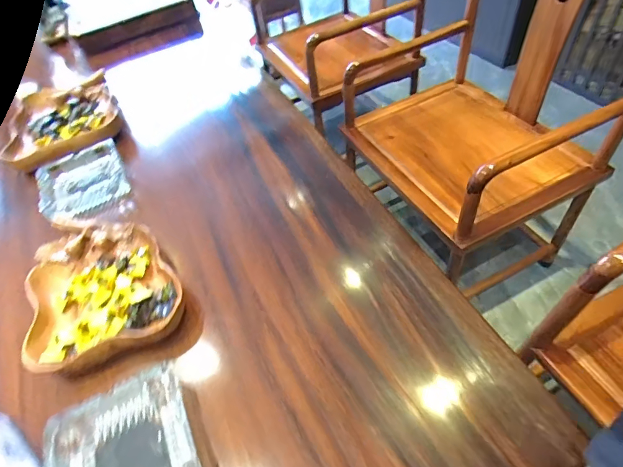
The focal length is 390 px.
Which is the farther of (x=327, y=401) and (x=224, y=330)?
(x=224, y=330)

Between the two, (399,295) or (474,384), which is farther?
(399,295)

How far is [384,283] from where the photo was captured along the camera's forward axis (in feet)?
1.771

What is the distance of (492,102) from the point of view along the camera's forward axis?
49.74 inches

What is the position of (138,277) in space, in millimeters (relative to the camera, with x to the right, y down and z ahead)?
(-254, 64, 564)

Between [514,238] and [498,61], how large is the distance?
149.1 cm

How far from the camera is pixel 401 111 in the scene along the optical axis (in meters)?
1.282

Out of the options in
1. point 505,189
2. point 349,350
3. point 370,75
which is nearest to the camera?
point 349,350

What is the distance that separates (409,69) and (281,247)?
3.781ft

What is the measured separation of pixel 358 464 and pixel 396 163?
88.8 cm

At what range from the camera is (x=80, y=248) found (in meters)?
0.620

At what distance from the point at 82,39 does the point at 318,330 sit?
4.084 ft

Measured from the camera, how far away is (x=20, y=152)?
34.08 inches

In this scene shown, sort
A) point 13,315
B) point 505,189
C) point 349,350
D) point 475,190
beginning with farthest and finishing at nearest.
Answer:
point 505,189 > point 475,190 > point 13,315 > point 349,350

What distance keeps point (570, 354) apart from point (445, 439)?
476 millimetres

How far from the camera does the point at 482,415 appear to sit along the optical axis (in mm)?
419

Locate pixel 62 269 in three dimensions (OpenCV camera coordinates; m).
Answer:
(-0.390, 0.057, 0.604)

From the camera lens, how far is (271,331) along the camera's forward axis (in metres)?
0.518

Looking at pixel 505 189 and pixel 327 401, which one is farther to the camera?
pixel 505 189

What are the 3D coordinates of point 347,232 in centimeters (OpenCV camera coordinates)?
(5.7, -0.1, 61.0)

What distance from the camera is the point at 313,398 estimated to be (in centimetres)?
45.4

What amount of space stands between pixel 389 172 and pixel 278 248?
608 mm

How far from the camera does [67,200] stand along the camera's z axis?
2.275ft
